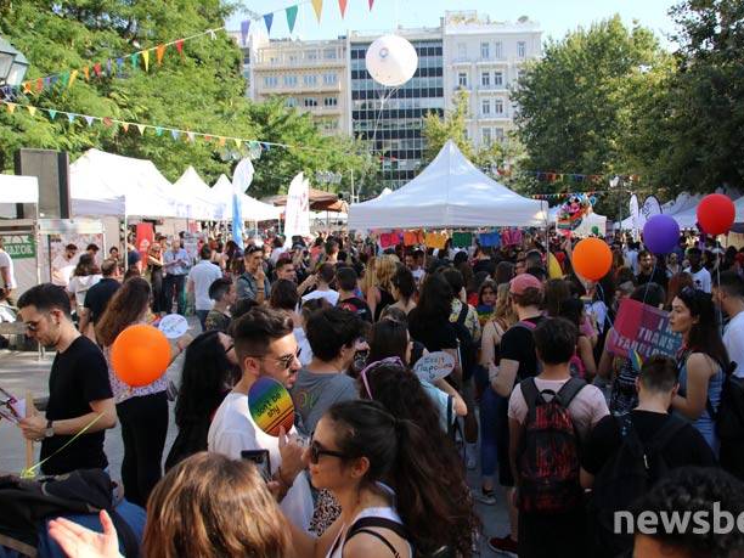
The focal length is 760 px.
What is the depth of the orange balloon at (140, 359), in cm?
359.2
